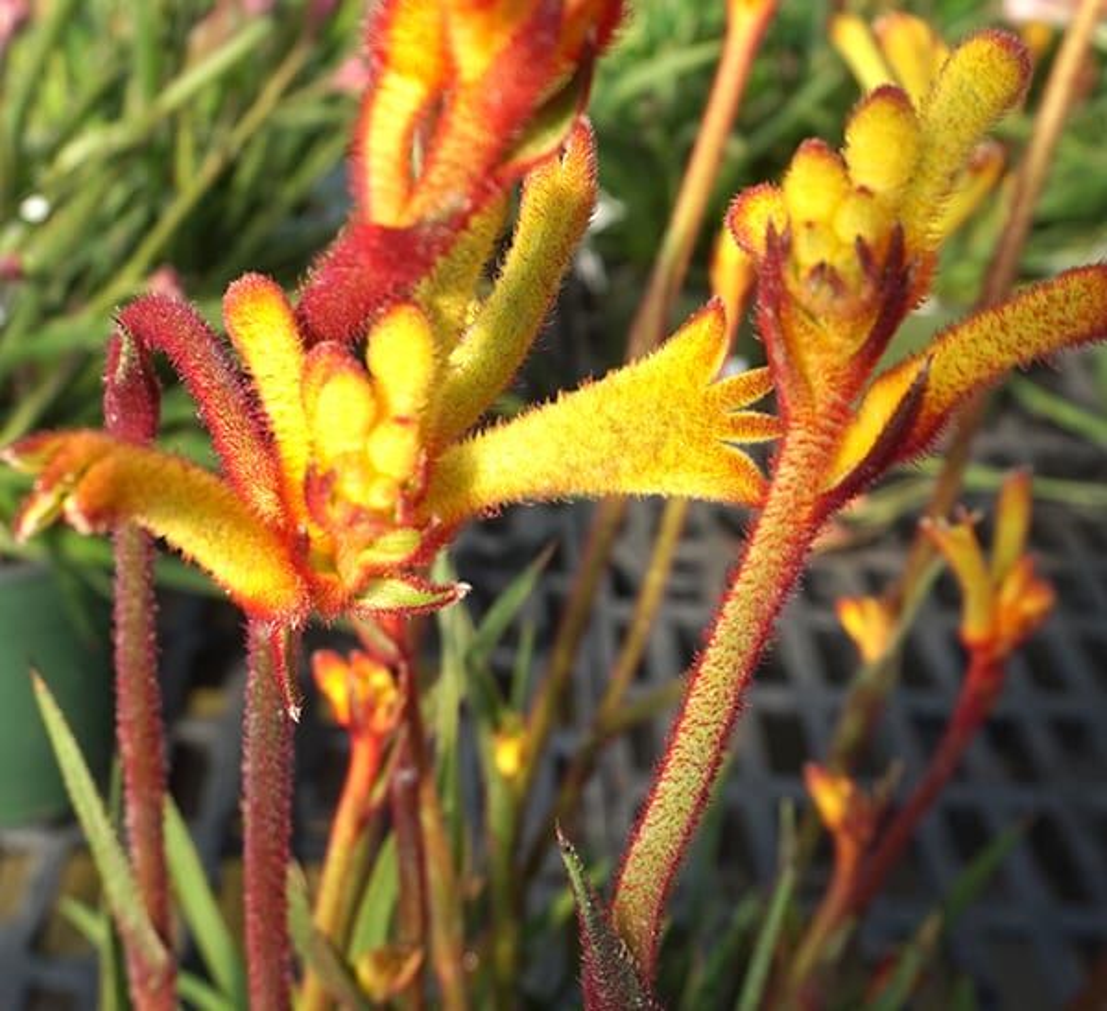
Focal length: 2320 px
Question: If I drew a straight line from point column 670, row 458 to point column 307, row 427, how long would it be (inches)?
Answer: Somewhere around 1.5 in.

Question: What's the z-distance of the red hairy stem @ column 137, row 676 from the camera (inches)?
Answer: Its depth is about 11.6 in.

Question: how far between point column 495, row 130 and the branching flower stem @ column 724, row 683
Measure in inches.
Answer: 2.5 in

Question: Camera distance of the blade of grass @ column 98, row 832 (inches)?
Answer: The depth is 12.4 in.

